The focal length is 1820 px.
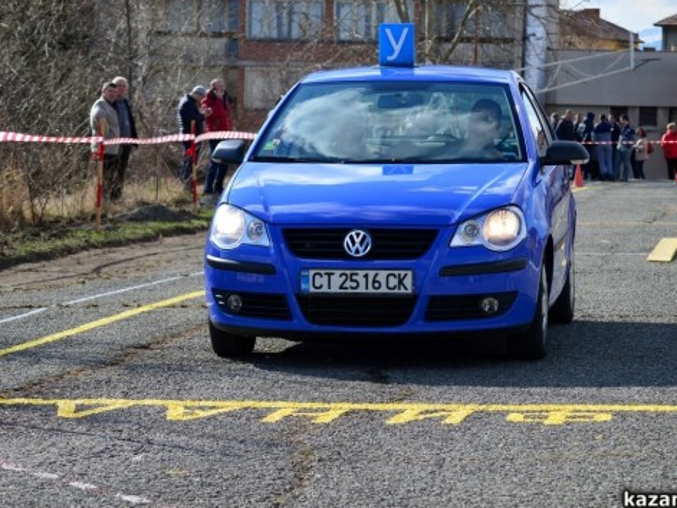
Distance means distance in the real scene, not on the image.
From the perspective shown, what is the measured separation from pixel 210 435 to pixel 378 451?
79cm

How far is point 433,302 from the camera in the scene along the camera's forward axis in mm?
9308

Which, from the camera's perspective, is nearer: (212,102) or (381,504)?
(381,504)

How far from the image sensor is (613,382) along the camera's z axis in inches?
349

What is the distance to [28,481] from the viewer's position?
650 centimetres

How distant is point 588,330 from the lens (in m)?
11.1

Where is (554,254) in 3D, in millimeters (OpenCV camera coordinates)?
(1232, 0, 10400)

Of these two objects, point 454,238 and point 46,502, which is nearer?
point 46,502

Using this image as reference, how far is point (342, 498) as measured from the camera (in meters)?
6.15

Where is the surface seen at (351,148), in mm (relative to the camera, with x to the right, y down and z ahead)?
(75, -605, 10514)

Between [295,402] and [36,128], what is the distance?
18.7 meters

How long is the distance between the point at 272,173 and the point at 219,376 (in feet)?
4.79

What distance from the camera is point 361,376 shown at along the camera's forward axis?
30.2 feet

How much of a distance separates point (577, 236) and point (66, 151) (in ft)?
25.7

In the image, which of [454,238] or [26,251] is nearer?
[454,238]

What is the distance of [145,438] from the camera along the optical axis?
7.36 meters

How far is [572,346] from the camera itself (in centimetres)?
1038

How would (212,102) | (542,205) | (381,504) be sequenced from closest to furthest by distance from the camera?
(381,504), (542,205), (212,102)

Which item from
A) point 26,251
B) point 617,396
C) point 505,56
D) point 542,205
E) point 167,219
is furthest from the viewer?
point 505,56

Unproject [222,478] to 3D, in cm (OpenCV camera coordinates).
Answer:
(-42, 80, 652)

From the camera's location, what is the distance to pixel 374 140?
10575 mm

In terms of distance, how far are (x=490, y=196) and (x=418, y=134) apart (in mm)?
1162

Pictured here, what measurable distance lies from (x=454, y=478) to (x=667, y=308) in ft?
19.8
